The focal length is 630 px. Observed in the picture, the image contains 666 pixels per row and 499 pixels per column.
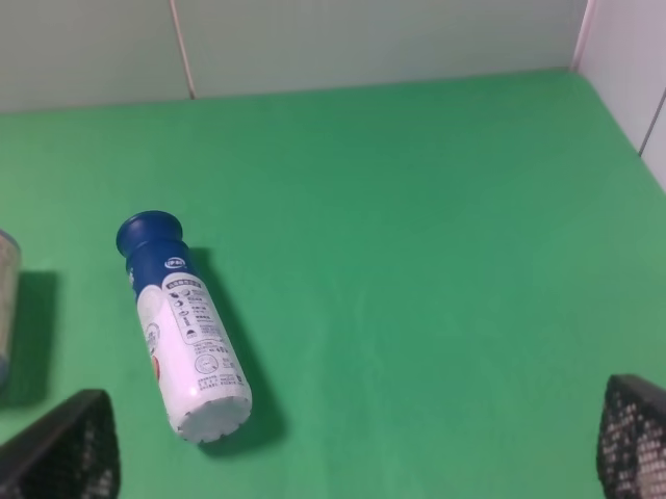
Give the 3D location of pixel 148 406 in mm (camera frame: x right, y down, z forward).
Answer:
(-120, 100, 409)

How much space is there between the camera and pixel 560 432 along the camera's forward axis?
398 millimetres

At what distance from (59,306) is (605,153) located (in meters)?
0.488

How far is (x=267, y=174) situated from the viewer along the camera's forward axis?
0.574 metres

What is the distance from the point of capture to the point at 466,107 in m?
0.646

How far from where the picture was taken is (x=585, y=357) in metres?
0.439

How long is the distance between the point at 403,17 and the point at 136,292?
14.89 inches

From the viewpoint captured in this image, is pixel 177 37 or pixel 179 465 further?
pixel 177 37

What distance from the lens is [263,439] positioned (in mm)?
393

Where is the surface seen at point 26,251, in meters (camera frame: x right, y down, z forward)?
(-0.244, 0.000, 0.507)

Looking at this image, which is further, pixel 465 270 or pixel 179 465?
pixel 465 270

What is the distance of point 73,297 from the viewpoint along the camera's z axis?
0.474 metres

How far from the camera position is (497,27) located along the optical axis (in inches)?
25.63

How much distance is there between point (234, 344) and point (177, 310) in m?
0.055

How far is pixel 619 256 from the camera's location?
0.505 metres

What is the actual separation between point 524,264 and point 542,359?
8.9 centimetres

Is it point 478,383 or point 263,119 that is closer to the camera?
point 478,383
